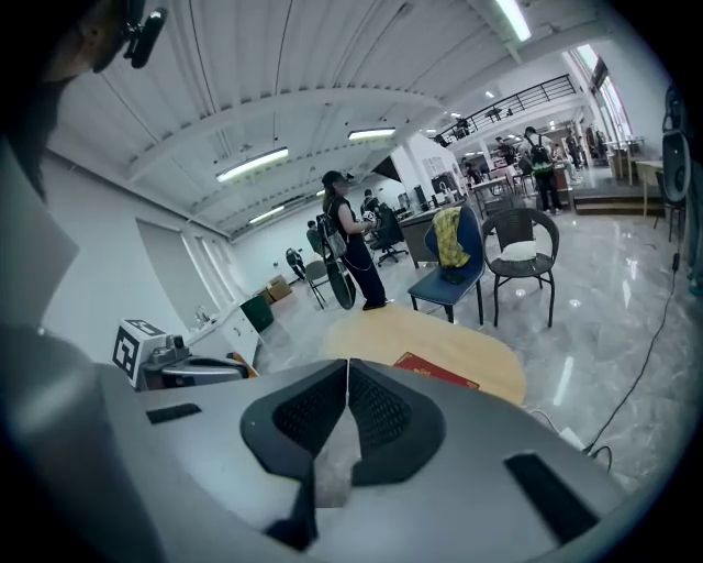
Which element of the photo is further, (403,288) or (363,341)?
(403,288)

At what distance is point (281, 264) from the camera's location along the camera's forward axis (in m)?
4.876

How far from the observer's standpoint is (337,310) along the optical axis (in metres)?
2.318

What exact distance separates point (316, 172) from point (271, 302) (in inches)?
161.19

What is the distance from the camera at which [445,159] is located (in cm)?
413.6

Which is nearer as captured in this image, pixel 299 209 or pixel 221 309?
pixel 221 309

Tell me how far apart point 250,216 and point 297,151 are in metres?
2.506

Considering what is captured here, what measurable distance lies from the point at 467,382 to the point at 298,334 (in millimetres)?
2169

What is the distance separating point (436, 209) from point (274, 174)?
3320 mm

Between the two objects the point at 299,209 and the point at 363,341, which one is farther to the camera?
the point at 299,209

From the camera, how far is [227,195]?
8.765 feet

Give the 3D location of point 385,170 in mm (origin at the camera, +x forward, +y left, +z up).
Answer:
(4998, -1095, 3710)

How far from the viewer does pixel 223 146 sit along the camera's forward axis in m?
1.601

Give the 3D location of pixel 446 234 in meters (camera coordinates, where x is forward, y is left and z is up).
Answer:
(0.993, -0.621, 0.299)

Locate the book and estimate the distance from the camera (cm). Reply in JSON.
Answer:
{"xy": [436, 372], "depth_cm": 42.4}

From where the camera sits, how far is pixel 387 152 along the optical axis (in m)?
4.289

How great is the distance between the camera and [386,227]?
9.958 feet

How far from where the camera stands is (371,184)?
5192 mm
